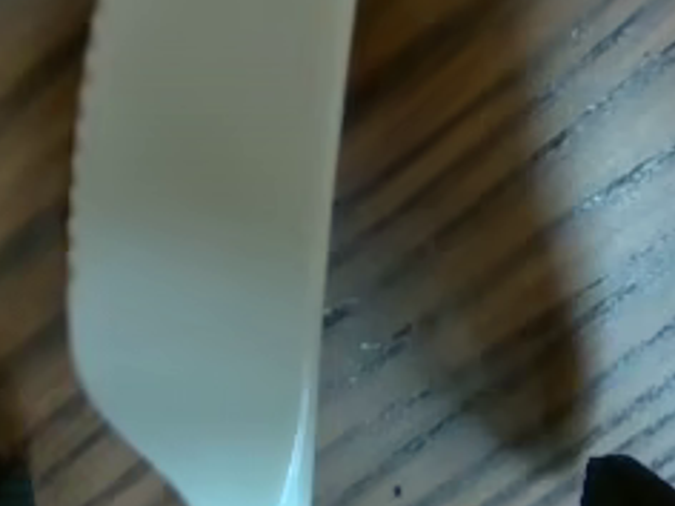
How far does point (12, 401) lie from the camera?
0.307ft

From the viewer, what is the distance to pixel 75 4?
0.071 meters

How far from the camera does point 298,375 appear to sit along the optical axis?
8.8 cm

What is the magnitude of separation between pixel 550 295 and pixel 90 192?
0.045 meters

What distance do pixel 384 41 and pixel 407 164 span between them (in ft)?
0.039

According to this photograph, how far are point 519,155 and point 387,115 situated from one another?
0.013 metres

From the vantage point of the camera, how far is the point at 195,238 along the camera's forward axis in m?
0.079

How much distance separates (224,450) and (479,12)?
48 mm

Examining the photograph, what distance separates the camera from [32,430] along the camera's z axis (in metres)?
0.096

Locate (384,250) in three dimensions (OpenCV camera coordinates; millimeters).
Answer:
(4, 0, 87)

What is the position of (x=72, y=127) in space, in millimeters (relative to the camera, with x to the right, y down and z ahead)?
(-22, -11, 77)

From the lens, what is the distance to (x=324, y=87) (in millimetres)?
73

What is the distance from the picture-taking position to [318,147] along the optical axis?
0.250 feet

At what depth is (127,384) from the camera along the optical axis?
87 millimetres

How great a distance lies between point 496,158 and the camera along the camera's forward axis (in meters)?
0.082

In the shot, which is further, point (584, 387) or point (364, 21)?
point (584, 387)

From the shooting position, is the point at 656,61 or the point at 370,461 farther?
the point at 370,461

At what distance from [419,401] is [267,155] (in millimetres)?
35

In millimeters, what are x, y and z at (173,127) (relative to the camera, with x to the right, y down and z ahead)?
(-13, -10, 73)

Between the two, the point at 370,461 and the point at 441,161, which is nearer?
the point at 441,161
